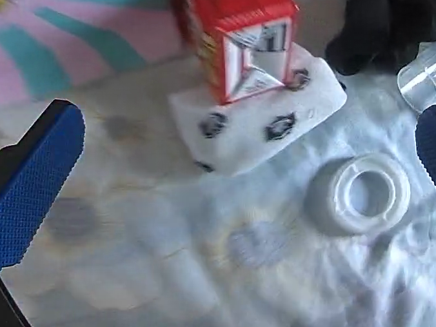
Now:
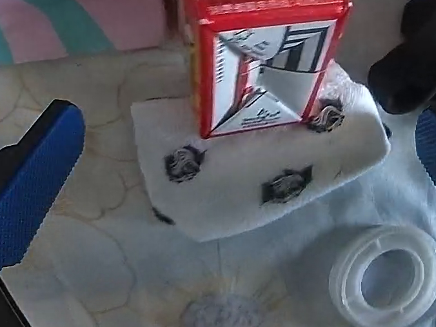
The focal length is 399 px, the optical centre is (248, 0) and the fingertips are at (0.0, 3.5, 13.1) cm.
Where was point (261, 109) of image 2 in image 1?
[256, 80]
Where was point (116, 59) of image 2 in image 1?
[149, 69]
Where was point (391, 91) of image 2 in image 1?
[342, 60]
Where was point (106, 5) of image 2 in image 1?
[138, 33]
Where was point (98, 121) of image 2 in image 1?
[143, 115]
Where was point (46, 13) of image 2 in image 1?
[95, 46]
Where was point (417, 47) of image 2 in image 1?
[355, 27]
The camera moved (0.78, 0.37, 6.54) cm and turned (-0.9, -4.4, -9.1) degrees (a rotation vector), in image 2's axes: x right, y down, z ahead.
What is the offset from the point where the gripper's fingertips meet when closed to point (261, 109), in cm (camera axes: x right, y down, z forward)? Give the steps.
Same point in image 1: (256, 80)
Lens distortion: small
Without the rotation = (256, 80) rotated by (0.9, 4.4, 9.1) degrees = (274, 76)
Disparity in y = 76 - 109 = -33 px
Pixels from centre = 76 - 0 = 76 px
Depth = (focal length · move down - pixels from centre · move ahead) / disparity = (399 · 0.37 - 76 · 6.54) / (-33) = (147.63 - 497.04) / (-33) = -349.41 / (-33) = 10.6 cm
Right of the camera = (x - centre x) · depth / focal length = (261 - 248) · 10.6 / 399 = 0.3 cm
Down from the camera = (y - centre y) · depth / focal length = (109 - 0) · 10.6 / 399 = 2.9 cm
Offset = (right, down, depth) - fingertips = (0.3, 2.9, 10.6) - (0.0, 3.5, 13.1) = (0.3, -0.6, -2.5) cm
Between the fingers? maybe
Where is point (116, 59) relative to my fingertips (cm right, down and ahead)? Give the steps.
Same point in image 1: (149, 69)
Lens distortion: small
Without the rotation = (149, 69) rotated by (0.9, 4.4, 9.1) degrees = (172, 48)
Disparity in x = 172 - 116 = 56 px
Pixels from centre = 172 - 248 = -76 px
Depth = (focal length · move right - pixels from centre · move ahead) / disparity = (399 · 0.78 - (-76) · 6.54) / 56 = (311.22 - (-497.04)) / 56 = 808.26 / 56 = 14.4 cm
Right of the camera ≈ -5.0 cm
Down from the camera ≈ 2.2 cm
Offset = (right, down, depth) - fingertips = (-5.0, 2.2, 14.4) - (0.0, 3.5, 13.1) = (-5.0, -1.3, 1.3) cm
Between the fingers? no
